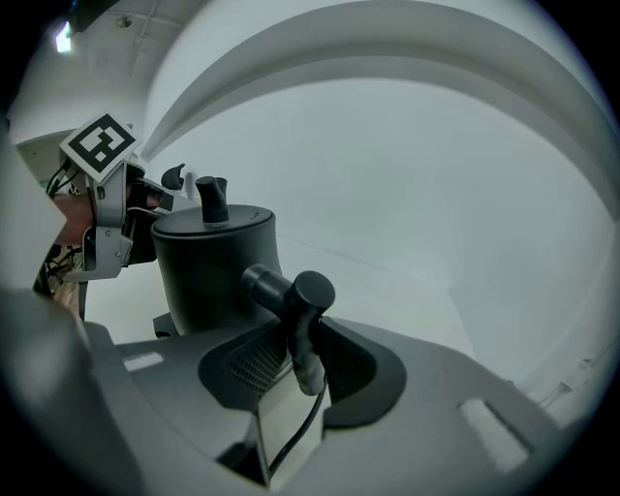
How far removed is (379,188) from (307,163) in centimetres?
23.7

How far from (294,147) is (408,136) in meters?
0.34

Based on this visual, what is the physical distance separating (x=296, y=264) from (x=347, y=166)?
1.101ft

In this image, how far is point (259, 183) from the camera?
0.56 metres

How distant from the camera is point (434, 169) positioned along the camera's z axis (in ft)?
0.92

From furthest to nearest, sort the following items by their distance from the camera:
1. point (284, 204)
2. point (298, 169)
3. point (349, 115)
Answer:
1. point (284, 204)
2. point (298, 169)
3. point (349, 115)

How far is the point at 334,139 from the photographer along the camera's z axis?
0.38 metres

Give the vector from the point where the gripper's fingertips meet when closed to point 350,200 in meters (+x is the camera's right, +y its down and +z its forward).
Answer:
(0.134, -0.188, 0.308)

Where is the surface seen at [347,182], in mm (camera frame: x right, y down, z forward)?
(117, -185, 402)

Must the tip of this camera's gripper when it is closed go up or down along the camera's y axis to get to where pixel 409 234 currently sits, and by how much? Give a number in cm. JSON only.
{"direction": "up", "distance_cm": 8.3}

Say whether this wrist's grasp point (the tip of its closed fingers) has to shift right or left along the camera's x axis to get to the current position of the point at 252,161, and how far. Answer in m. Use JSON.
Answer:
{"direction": "left", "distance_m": 0.220}

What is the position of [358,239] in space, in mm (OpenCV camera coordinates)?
(160, -18, 440)

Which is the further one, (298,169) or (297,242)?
(297,242)

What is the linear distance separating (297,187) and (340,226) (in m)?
0.20

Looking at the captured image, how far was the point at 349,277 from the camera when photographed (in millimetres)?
414

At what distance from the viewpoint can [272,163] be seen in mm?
497

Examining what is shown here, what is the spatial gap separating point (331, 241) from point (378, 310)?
0.838 feet

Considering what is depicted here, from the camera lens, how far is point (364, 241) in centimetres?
43.3

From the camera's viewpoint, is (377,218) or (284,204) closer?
(377,218)

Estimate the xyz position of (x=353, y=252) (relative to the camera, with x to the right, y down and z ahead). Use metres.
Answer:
(0.148, 0.022, 0.462)

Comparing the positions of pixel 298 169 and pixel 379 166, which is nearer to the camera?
pixel 379 166

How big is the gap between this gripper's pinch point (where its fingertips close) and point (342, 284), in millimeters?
312

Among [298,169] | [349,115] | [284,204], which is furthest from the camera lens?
[284,204]

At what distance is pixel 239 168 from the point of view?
0.58m

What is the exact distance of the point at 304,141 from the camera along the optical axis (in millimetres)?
418

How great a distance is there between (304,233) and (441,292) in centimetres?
49.0

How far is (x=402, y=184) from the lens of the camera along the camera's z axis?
33.3 cm
